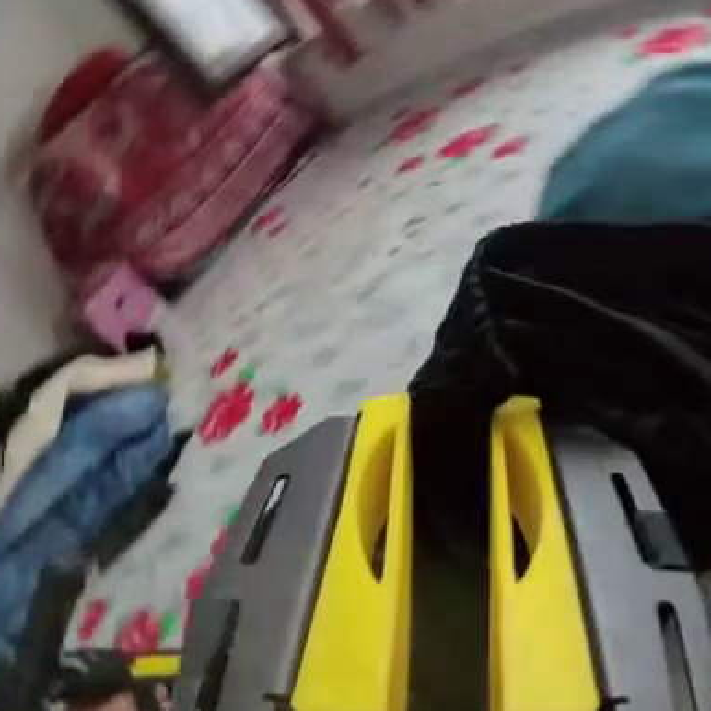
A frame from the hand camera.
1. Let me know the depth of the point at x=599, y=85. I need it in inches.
33.0 in.
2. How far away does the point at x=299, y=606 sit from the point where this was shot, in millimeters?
69 mm.
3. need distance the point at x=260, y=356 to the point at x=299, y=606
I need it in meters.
0.792 m.
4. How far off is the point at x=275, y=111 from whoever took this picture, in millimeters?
1628 mm.
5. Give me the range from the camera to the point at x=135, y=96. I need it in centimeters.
139.4 cm.
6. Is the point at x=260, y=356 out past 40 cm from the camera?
Yes.
